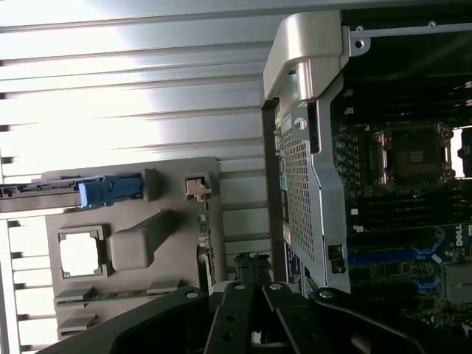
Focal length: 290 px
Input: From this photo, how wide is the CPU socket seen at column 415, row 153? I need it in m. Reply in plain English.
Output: The CPU socket seen at column 415, row 153 has a width of 0.084 m.
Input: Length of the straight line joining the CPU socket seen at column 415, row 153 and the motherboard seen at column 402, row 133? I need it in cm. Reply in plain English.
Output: From the CPU socket seen at column 415, row 153 to the motherboard seen at column 402, row 133 it is 2.9 cm.
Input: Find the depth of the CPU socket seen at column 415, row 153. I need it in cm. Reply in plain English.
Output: The depth of the CPU socket seen at column 415, row 153 is 34.4 cm.
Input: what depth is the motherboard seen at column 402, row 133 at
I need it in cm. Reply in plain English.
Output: Seen from the camera, the motherboard seen at column 402, row 133 lies at a depth of 34.3 cm.
